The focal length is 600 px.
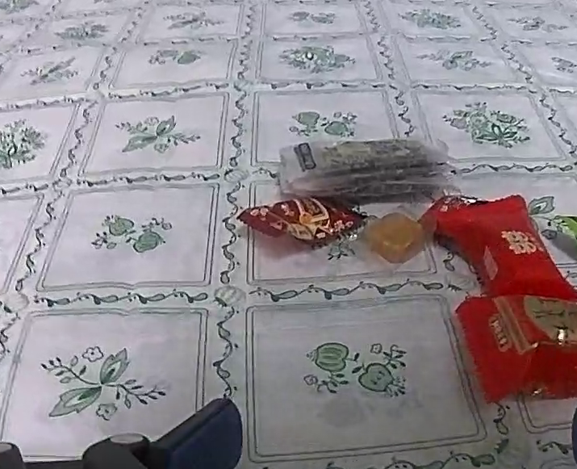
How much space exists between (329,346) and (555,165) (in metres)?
0.187

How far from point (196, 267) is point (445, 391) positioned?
12.3cm

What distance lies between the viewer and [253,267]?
27.2cm

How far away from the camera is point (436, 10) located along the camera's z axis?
503 mm

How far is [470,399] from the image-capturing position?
0.704 ft

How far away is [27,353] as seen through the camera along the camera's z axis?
0.238 meters

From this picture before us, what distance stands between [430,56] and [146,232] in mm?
254

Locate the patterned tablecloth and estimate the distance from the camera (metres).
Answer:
[166,252], 0.281 metres

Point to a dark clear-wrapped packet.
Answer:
(364, 169)

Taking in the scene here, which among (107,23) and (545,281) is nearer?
(545,281)

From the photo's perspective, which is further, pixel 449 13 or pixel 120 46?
pixel 449 13

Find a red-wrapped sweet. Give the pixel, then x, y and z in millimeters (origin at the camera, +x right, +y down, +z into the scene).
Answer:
(301, 221), at (6, -6, 270)

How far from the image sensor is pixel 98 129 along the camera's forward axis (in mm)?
363

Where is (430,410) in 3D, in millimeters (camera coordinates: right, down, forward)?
(51, 65, 213)

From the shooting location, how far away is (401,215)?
0.285 m

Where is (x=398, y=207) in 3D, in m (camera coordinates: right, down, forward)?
(0.054, -0.014, 0.294)

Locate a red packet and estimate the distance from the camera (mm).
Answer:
[541,349], 194 mm

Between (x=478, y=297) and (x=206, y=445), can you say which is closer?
(x=206, y=445)

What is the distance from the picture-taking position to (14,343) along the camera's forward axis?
243mm

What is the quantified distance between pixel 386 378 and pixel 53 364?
0.445ft

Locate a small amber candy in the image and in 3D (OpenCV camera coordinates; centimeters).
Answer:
[396, 240], at (4.9, 0.2, 27.2)

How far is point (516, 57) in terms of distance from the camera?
1.413 feet
